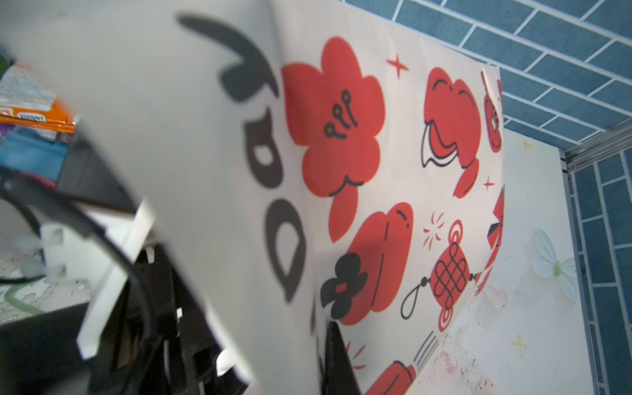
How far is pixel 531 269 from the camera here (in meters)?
0.381

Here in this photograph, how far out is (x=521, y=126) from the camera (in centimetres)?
48.4

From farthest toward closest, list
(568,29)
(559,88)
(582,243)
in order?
(582,243) > (559,88) > (568,29)

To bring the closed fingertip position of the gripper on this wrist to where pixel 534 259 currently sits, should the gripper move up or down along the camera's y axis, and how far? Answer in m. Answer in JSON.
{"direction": "down", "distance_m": 0.034}

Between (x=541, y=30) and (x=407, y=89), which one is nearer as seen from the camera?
(x=407, y=89)

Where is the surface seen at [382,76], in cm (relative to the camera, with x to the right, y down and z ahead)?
(2.5, -5.1, 9.2)

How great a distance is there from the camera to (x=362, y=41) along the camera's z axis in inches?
3.29

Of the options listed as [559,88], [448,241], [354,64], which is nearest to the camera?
[354,64]

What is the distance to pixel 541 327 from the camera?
0.351 meters

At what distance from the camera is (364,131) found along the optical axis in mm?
90

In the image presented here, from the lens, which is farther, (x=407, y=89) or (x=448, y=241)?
(x=448, y=241)

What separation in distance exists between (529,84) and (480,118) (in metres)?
0.411

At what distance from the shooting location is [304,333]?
0.063 meters

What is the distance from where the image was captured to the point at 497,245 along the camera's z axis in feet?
0.581

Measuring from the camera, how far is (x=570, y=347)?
1.142ft

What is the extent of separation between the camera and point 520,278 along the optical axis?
1.219 ft

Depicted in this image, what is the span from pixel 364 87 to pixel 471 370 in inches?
15.60

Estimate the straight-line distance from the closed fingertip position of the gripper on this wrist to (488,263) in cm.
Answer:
15.4

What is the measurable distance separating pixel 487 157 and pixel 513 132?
444 millimetres

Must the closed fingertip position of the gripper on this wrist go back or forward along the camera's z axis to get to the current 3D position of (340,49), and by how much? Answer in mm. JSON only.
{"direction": "back", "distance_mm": 17}

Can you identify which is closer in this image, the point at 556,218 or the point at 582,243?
the point at 556,218

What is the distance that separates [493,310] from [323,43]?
0.433 m

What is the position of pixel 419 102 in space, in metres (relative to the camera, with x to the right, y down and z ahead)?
(0.048, -0.048, 0.109)

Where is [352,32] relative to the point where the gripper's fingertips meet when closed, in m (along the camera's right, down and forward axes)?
(0.012, -0.109, -0.014)

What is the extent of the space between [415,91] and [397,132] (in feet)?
0.075

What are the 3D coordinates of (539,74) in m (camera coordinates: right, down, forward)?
(0.382, -0.218, 0.390)

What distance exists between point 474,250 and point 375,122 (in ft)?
0.420
